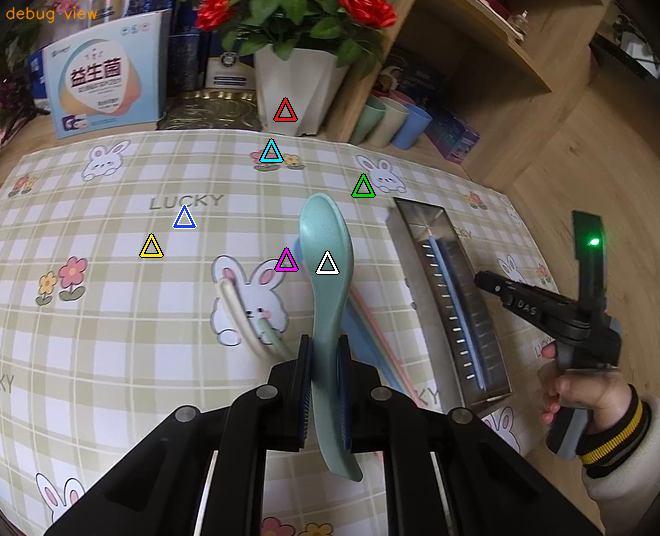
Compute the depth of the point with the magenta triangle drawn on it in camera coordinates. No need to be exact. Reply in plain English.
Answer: I'd say 28 cm.
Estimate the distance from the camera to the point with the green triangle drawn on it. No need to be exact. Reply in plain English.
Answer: Looks like 40 cm.
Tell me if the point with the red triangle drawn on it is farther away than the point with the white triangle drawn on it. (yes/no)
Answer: yes
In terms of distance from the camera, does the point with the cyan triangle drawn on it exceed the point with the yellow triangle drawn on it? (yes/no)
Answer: yes
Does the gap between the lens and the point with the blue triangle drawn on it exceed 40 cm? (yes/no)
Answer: no
